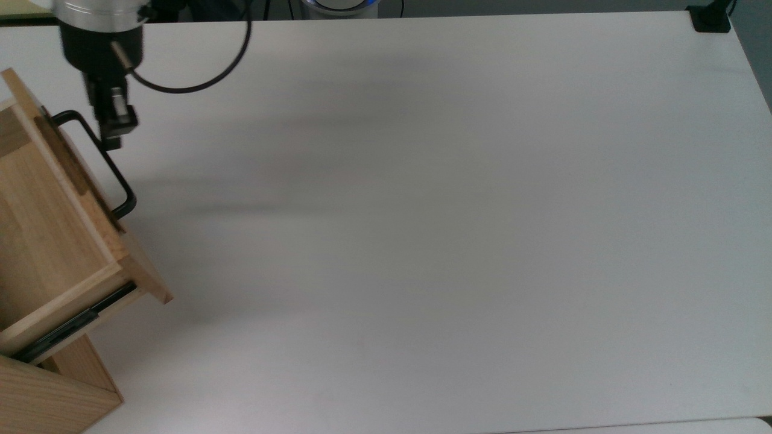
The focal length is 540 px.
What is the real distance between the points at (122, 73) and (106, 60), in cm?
2.2
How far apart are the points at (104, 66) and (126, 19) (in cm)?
5.8
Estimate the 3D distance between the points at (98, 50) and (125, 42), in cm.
2.6
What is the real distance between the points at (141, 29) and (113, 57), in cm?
4.0
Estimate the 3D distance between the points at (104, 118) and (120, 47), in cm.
10.8
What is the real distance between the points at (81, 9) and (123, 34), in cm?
5.0
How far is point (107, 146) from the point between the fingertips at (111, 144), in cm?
1.5
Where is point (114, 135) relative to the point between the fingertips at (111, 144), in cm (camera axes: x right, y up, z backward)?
1.6, 0.6, 2.4
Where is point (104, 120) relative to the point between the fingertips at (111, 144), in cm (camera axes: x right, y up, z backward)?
1.8, 2.0, 5.0
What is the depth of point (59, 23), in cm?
50.0
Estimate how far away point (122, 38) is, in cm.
51.0
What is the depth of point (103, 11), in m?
0.473
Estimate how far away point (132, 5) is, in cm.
48.6
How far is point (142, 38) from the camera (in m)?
0.538
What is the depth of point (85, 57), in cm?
51.2
